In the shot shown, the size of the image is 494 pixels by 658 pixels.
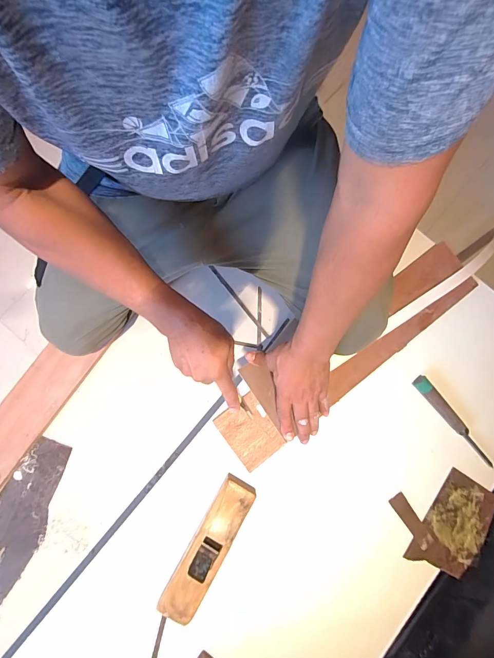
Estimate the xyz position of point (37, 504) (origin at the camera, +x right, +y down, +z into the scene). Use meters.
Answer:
(-0.428, 0.359, 0.659)

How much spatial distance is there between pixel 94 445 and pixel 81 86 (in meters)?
0.674

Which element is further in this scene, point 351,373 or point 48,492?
point 48,492

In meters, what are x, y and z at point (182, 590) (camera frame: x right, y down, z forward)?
(-0.102, 0.412, 0.509)

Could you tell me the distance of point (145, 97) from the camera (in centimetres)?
22.2

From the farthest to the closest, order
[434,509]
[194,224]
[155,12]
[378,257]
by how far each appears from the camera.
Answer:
[434,509] > [194,224] > [378,257] > [155,12]

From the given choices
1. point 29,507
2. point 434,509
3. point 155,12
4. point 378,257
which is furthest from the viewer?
point 29,507

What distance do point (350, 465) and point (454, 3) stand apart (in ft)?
2.658

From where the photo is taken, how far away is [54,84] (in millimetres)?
197

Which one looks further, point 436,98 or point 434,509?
point 434,509

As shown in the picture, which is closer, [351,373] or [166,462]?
[351,373]

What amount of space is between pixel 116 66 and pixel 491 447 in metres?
0.755

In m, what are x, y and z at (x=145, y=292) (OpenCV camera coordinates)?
(-0.122, -0.044, 0.390)

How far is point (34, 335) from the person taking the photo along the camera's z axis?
0.714 metres

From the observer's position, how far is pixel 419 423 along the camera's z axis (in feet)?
2.485

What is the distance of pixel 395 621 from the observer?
0.555 m

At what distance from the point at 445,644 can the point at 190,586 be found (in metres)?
0.482

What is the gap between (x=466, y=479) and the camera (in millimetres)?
580

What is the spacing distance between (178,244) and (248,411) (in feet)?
1.007

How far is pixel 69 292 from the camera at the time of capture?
0.529m

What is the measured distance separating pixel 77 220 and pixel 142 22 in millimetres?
212

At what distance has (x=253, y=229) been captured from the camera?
48.7cm

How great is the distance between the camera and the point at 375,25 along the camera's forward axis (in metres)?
0.181
